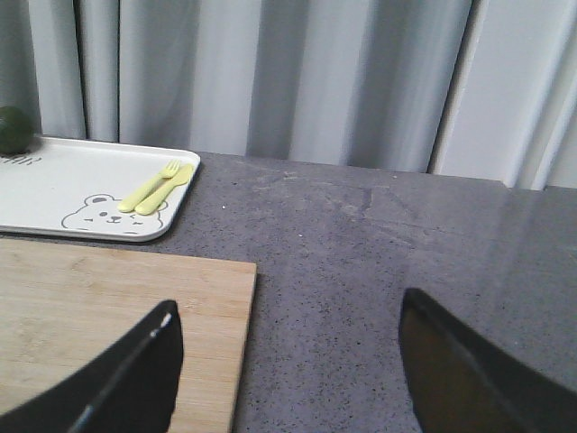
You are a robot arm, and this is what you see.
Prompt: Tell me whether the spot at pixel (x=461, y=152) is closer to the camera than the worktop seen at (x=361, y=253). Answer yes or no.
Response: no

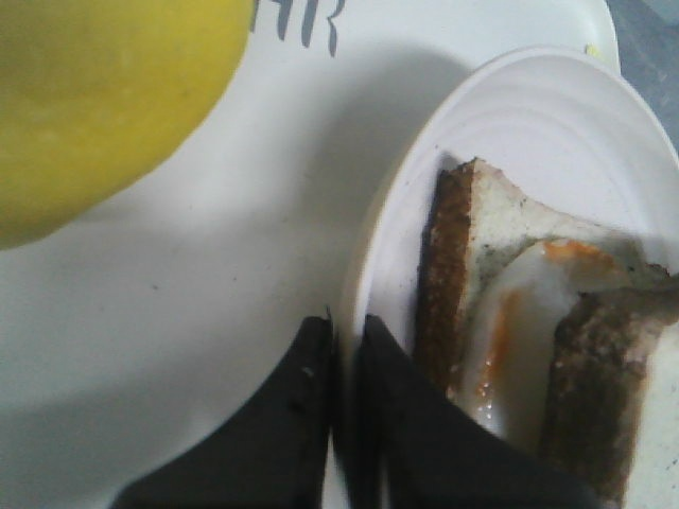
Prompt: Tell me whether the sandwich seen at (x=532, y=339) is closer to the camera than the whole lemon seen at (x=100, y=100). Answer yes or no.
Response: no

